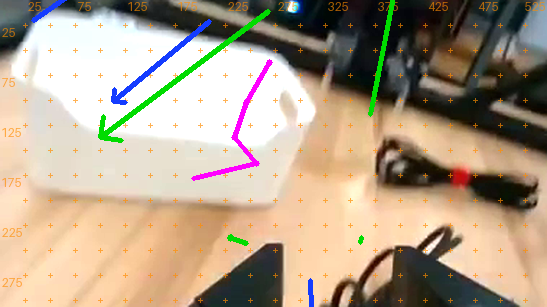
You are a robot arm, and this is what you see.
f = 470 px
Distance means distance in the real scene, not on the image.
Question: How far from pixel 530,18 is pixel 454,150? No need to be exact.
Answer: approx. 509cm

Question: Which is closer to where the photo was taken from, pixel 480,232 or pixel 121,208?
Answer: pixel 121,208

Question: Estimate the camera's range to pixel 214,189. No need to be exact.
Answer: approx. 35cm

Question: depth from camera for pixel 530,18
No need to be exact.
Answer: approx. 480cm

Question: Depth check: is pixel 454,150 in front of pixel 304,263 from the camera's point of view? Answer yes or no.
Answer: no

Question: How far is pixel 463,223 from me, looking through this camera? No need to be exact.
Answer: approx. 42cm

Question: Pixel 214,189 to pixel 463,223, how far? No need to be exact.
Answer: approx. 24cm

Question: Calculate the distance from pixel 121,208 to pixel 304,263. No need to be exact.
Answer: approx. 13cm

